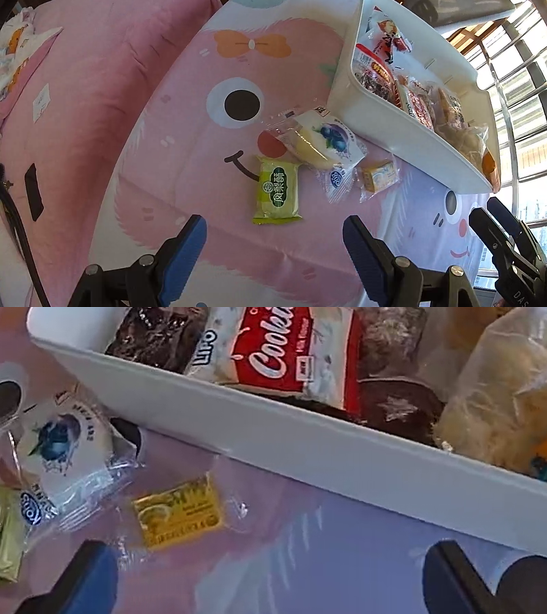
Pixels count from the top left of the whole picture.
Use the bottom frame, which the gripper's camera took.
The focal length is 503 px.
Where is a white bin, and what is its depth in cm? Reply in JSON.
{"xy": [348, 460], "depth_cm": 19.0}
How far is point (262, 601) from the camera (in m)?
0.225
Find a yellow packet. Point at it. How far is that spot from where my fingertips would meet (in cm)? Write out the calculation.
Where the fingertips would meet: at (273, 552), depth ≈ 12.9 cm
Yellow packet: at (181, 508), depth ≈ 23.6 cm
Ahead = object depth - fingertip depth = 23.6 - 12.9 = 10.7 cm
Right of the fingertips ≈ -4.3 cm
Down from the fingertips ≈ 0.9 cm
Total distance = √(ahead² + right² + down²) = √(10.7² + (-4.3)² + 0.9²) = 11.6 cm
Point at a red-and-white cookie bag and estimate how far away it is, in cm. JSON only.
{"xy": [285, 356], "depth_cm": 22.5}
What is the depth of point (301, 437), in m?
0.189
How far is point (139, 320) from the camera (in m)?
0.262
